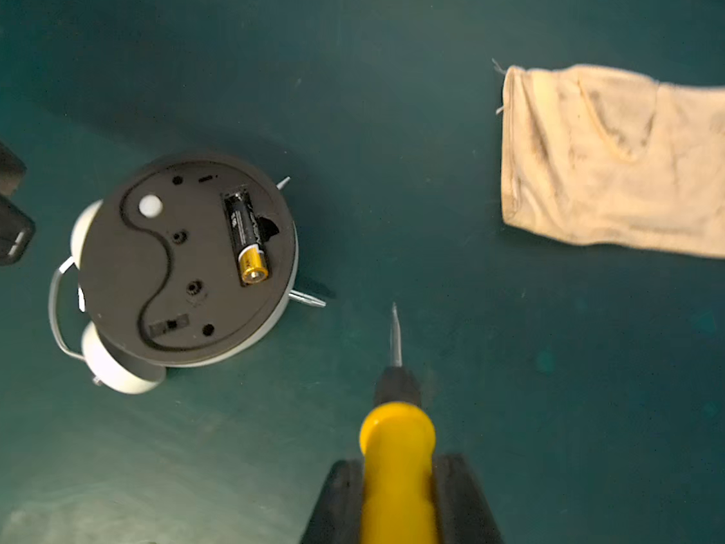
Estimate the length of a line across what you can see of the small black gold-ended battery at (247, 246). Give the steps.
Physical size ~ 5.7 cm
Endpoints: (235, 190), (256, 283)
Size in the image = sqrt((256 - 235)**2 + (283 - 190)**2) = 95 px
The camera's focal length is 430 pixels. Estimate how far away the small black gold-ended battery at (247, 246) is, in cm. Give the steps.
Distance from the camera = focal length * physical size / size in the image = 430 * 5.7 / 95 = 25.8 cm
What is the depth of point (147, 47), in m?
0.359
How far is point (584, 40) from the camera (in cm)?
38.6
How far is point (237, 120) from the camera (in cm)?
34.1
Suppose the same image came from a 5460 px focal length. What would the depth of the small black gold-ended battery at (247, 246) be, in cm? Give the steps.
Distance from the camera = focal length * physical size / size in the image = 5460 * 5.7 / 95 = 327.6 cm
